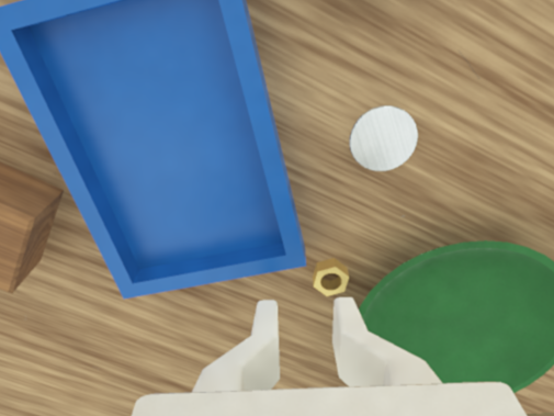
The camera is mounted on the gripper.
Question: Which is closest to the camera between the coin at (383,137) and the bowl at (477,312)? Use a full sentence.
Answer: From the camera's viewpoint, the closer of the coin at (383,137) and the bowl at (477,312) is the coin.

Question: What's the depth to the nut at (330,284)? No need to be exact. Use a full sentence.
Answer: The image puts the nut at (330,284) at a depth of 18 centimetres.

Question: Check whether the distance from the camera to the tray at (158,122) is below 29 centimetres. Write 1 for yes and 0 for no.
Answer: 1

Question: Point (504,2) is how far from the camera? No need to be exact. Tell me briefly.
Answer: From the lens, point (504,2) is about 14 centimetres away.

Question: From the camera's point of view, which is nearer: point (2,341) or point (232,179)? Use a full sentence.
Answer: Comparing point (2,341) with point (232,179), the nearer to the camera is point (232,179).

